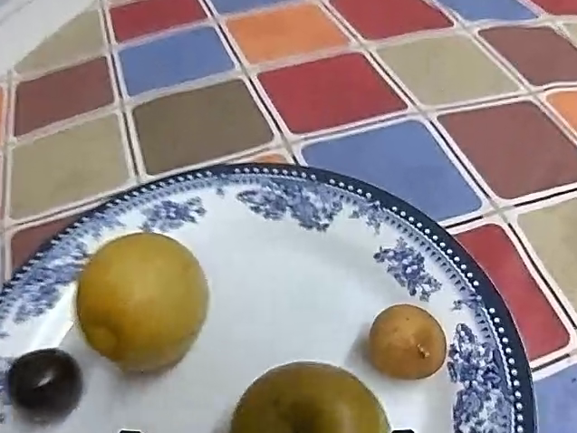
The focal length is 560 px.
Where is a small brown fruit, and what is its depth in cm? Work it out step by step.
Location: (405, 341)
Endpoints: (366, 342), (447, 342)
Size in pixels = 447 - 366 = 81 px
Real size ≈ 2.8 cm
Depth = focal length · real size / size in pixels = 560 · 2.8 / 81 = 19.4 cm
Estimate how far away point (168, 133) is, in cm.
29.1
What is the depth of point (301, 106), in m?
0.29
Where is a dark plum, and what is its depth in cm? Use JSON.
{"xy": [45, 382], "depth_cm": 18.8}
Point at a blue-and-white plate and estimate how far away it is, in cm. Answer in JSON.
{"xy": [494, 305], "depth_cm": 19.7}
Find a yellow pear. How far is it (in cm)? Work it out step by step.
Location: (142, 314)
Endpoints: (101, 355), (182, 245)
Size in pixels = √((182 - 101)² + (355 - 245)²) = 137 px
Real size ≈ 4.8 cm
Depth = focal length · real size / size in pixels = 560 · 4.8 / 137 = 19.6 cm
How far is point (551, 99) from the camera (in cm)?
28.2
